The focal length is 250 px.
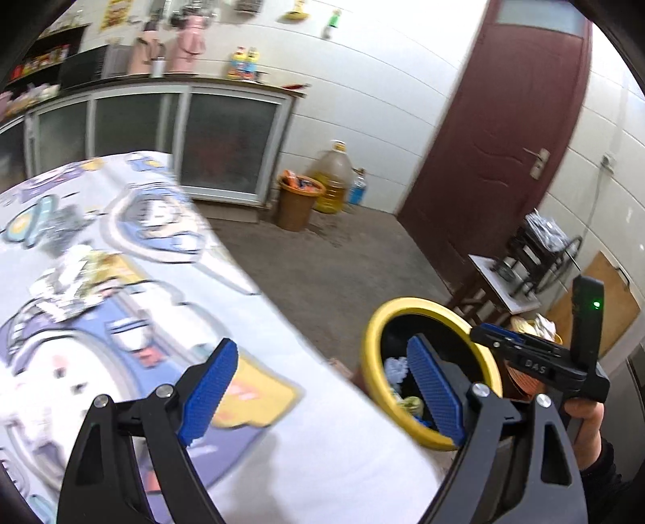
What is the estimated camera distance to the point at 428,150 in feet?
5.639

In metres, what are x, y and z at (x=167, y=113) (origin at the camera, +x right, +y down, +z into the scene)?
(-0.716, -0.744, 0.793)

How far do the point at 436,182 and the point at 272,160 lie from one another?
4.089 feet

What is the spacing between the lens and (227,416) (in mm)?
151

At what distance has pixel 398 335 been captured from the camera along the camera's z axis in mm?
441

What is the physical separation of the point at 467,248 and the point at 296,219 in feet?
3.490

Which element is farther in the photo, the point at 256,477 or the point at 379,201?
the point at 379,201

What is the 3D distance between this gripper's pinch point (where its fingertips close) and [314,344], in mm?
777

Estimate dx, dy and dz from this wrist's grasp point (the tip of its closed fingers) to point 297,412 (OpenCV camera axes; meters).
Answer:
(-0.020, 0.072, 0.041)

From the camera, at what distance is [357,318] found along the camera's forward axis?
1.044 metres

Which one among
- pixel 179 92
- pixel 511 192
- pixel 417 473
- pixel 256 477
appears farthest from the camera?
pixel 511 192

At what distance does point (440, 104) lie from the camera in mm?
1468

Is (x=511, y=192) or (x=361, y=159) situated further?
(x=361, y=159)

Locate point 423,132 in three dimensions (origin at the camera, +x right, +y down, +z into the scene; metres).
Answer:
(0.809, -1.142, 1.635)

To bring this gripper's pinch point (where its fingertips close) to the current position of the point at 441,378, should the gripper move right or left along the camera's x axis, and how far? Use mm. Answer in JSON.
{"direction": "right", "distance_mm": 44}

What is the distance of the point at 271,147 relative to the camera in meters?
1.050

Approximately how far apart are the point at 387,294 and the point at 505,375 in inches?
27.95

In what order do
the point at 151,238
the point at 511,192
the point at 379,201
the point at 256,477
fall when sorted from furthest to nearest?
the point at 379,201, the point at 511,192, the point at 151,238, the point at 256,477

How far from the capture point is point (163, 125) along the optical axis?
0.829 meters

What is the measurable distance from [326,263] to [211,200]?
694 mm

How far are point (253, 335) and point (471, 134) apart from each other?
182.8cm

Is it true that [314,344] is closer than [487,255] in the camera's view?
Yes

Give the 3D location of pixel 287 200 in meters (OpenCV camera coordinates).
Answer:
(-0.188, -0.398, 1.281)

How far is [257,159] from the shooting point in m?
1.098

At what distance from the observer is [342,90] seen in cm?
134.3

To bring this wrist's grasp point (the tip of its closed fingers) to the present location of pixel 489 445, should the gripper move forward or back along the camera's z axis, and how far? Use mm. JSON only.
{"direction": "back", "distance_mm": 87}

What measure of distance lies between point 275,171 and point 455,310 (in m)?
1.248
